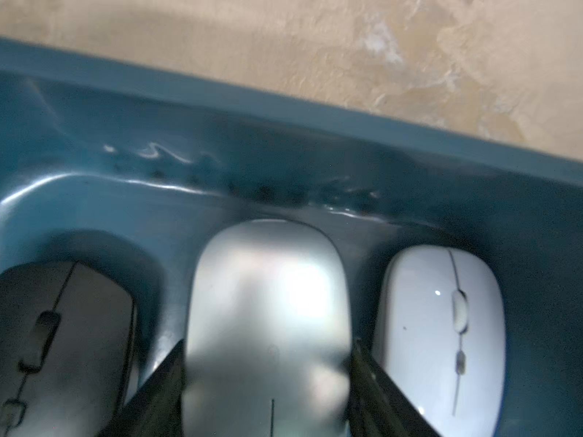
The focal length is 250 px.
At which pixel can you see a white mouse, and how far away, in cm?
[443, 322], 10.6 cm

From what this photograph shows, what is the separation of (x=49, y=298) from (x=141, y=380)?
0.160ft

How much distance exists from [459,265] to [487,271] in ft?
0.049

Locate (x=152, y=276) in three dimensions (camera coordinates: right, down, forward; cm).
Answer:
(-6.2, 2.4, 10.4)

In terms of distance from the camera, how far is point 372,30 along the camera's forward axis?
12.2 centimetres

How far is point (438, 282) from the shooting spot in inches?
4.26

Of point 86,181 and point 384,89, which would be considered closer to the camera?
point 86,181

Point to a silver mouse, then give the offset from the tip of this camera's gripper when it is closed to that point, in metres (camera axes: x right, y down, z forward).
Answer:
(265, 295), offset (-0.001, -0.026, -0.012)

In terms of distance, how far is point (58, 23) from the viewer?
95 mm

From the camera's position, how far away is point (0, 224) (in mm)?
88

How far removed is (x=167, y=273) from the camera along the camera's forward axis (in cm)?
10.5

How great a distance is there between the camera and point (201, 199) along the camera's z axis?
0.348ft

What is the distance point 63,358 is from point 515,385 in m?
0.177

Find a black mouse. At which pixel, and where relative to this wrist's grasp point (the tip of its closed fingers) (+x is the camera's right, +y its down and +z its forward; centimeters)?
(38, 341), offset (-7.6, -1.2, -2.1)

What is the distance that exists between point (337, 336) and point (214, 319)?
0.043m

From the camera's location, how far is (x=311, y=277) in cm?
8.8

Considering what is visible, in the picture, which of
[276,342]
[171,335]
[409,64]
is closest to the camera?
[276,342]

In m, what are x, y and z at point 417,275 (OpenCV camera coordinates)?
(0.052, 0.022, 0.108)

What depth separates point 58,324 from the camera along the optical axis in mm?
77

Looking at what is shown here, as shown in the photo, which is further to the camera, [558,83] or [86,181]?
[558,83]
